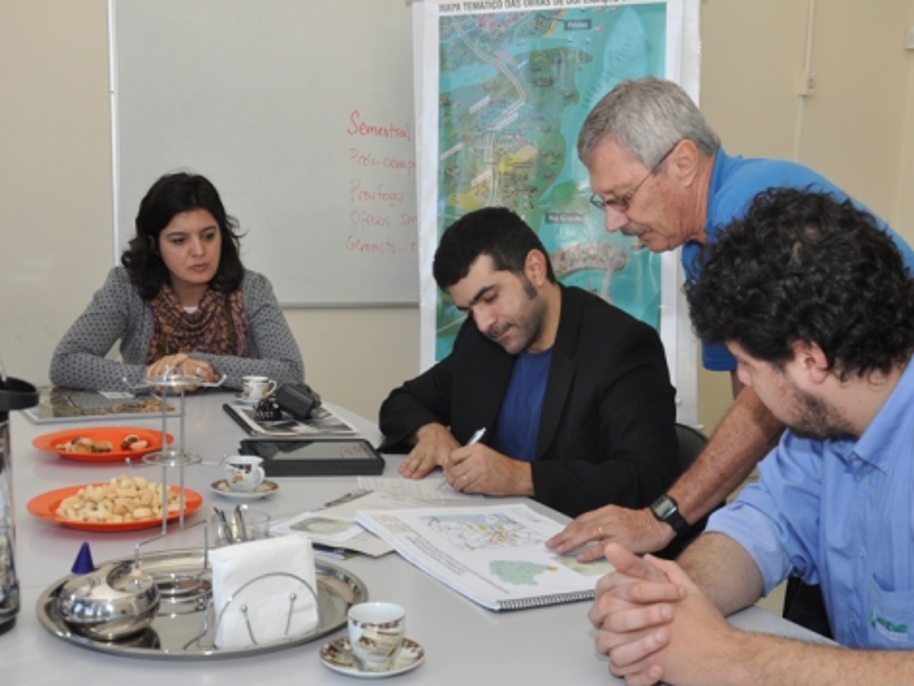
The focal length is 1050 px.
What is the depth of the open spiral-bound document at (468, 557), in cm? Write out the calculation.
Edge pixels: (357, 514), (611, 569)
True size ≈ 37.5 cm
Size in pixels = √((611 - 357)² + (569 - 514)²) = 260 px
Depth = focal length × true size / size in pixels = 1050 × 37.5 / 260 = 151.4 cm
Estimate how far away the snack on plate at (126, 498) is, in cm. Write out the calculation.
Edge pixels: (58, 505), (179, 493)
True size ≈ 18.5 cm
Size in pixels = √((179 - 58)² + (505 - 493)²) = 122 px
Depth = focal length × true size / size in pixels = 1050 × 18.5 / 122 = 159.2 cm
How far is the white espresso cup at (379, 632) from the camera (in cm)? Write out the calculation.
Edge pixels: (376, 601), (376, 671)
True size ≈ 7.4 cm
Size in pixels = 671 - 601 = 70 px
Depth = focal length × true size / size in pixels = 1050 × 7.4 / 70 = 111.0 cm
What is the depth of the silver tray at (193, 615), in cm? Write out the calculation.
Edge pixels: (38, 599), (368, 599)
True size ≈ 39.7 cm
Size in pixels = 368 - 38 = 330 px
Depth = focal length × true size / size in pixels = 1050 × 39.7 / 330 = 126.3 cm
